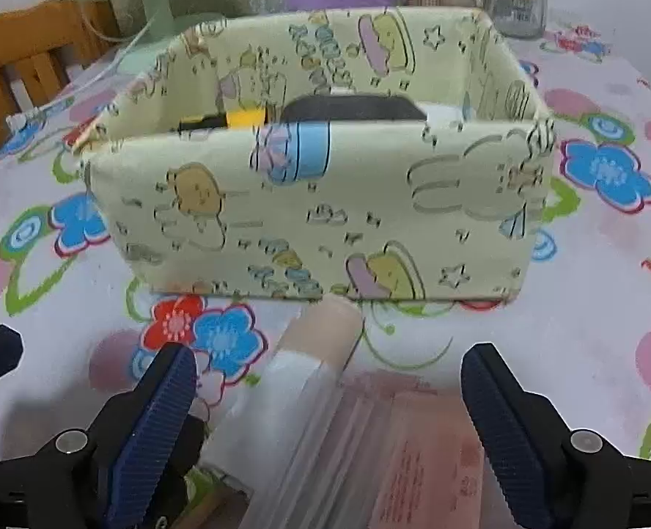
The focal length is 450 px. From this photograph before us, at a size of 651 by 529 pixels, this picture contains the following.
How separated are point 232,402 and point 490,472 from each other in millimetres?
113

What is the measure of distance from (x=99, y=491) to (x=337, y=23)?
10.72 inches

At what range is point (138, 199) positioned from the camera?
0.172 meters

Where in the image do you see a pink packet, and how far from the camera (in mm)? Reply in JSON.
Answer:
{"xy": [424, 523], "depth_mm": 141}

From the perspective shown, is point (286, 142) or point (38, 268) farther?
point (38, 268)

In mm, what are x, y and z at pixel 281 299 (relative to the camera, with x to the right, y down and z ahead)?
(-22, 18, 229)

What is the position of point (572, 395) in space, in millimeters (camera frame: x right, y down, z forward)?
(108, 60, 172)

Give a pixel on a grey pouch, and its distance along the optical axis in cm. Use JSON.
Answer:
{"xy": [354, 108], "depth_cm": 19.7}

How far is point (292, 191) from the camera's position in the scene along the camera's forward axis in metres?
0.164

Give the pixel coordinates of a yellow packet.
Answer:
[240,117]

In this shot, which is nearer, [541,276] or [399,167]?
[399,167]

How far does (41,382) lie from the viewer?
205mm

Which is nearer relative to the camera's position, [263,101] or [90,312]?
[90,312]

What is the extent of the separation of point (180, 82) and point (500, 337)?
22.9cm

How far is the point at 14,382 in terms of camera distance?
8.09 inches

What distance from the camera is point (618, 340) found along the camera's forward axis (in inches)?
7.30

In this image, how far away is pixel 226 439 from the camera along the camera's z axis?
16.5 centimetres

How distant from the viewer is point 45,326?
23.2cm

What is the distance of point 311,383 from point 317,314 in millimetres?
35

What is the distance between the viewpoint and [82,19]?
1.835 ft

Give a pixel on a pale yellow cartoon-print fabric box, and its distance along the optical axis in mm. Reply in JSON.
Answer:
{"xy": [317, 200], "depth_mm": 168}
